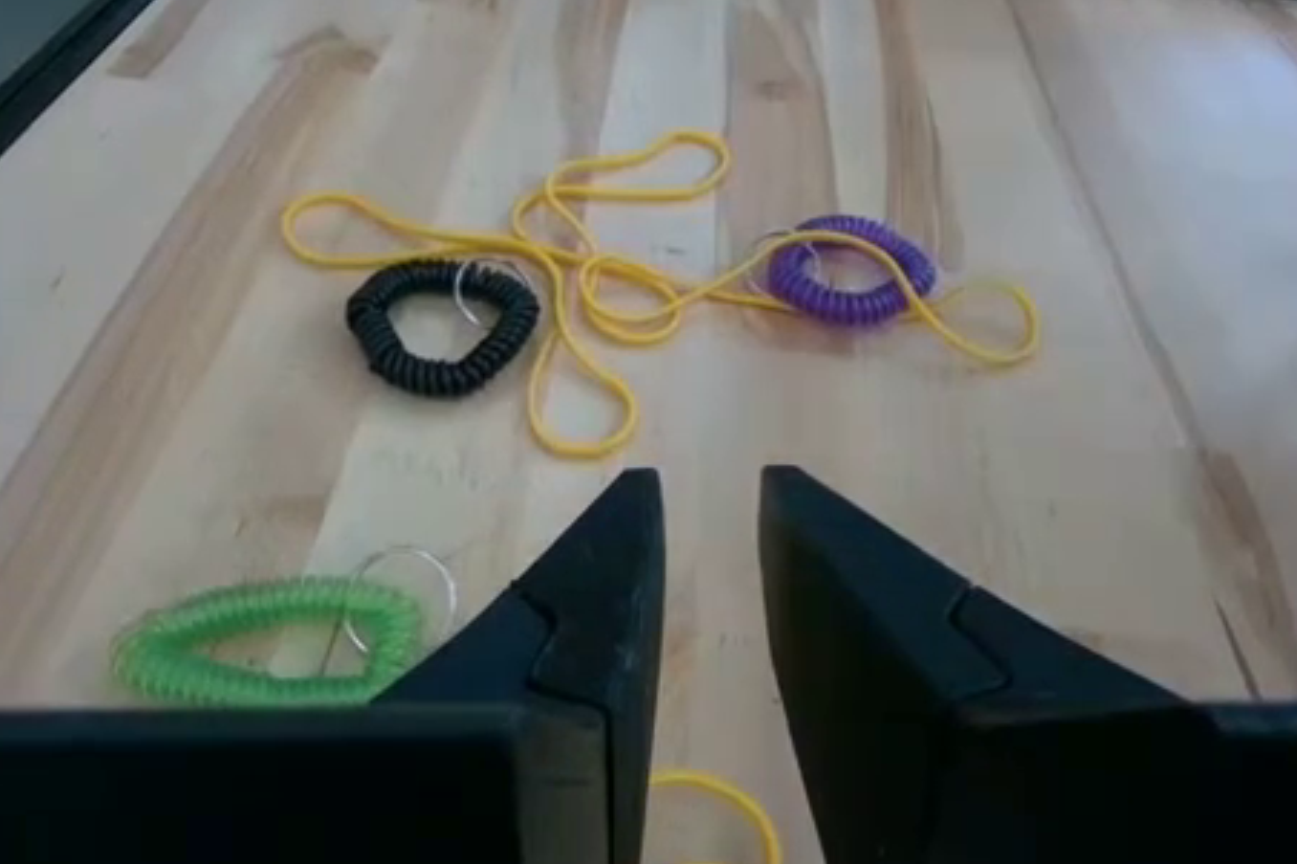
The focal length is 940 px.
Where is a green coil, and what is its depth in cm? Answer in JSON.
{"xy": [164, 667], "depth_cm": 18.9}
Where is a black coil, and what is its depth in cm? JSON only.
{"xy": [446, 380], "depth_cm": 24.7}
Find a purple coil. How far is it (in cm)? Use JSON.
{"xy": [839, 308], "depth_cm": 28.3}
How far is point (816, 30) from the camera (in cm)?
41.6
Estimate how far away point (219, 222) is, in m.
0.286
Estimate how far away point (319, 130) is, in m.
0.324
